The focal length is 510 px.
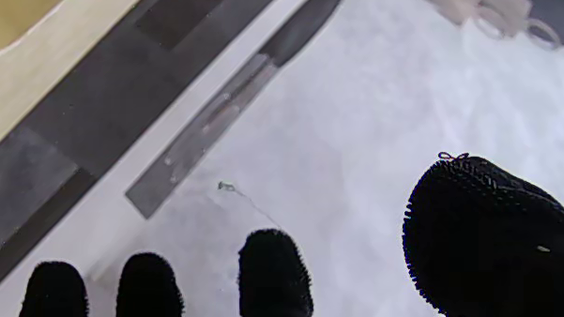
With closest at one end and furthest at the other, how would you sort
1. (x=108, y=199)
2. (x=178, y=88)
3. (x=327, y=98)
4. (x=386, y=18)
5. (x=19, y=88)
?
(x=19, y=88), (x=108, y=199), (x=178, y=88), (x=327, y=98), (x=386, y=18)

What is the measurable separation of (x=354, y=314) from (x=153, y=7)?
1.249 ft

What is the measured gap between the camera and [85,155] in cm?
46.2

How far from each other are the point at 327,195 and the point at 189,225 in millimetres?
153

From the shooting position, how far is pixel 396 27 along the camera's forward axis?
2.256ft

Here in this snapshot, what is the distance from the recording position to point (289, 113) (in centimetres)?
57.3

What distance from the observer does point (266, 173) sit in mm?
532

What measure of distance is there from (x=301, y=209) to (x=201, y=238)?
0.366 feet

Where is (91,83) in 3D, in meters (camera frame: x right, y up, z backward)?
(-0.189, 0.075, -0.490)

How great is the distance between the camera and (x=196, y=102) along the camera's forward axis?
0.53 metres

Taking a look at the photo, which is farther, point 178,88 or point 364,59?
point 364,59

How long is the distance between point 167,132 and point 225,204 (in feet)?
0.30

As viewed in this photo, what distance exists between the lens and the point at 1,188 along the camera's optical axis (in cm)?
42.0

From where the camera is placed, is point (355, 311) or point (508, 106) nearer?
point (355, 311)

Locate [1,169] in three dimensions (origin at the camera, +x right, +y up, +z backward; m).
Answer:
(-0.252, -0.009, -0.425)

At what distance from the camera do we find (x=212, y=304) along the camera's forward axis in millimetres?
458

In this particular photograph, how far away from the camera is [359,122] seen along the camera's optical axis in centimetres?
60.6

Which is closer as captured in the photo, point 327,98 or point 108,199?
point 108,199

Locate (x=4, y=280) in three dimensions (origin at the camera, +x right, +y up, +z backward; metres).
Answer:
(-0.235, -0.104, -0.395)

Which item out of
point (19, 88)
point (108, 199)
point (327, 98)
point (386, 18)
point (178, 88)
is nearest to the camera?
point (19, 88)

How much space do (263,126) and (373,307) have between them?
212 mm

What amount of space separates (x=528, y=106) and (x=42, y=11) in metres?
0.63

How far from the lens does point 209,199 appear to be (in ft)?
1.63
